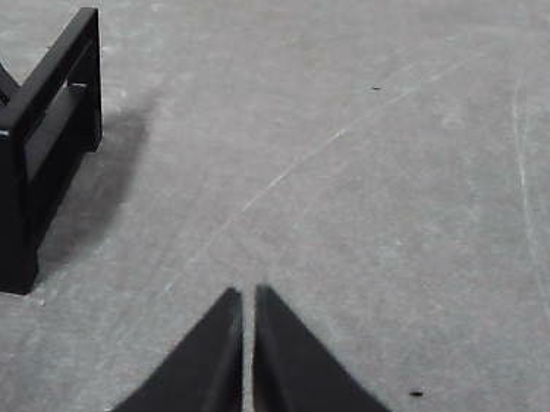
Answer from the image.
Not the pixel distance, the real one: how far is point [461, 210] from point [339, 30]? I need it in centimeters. 22.8 cm.
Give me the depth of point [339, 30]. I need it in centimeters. 52.7 cm.
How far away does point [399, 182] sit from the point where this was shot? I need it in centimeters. 37.0 cm.
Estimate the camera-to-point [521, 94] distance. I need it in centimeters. 47.2 cm.
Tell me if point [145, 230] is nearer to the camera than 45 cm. Yes.
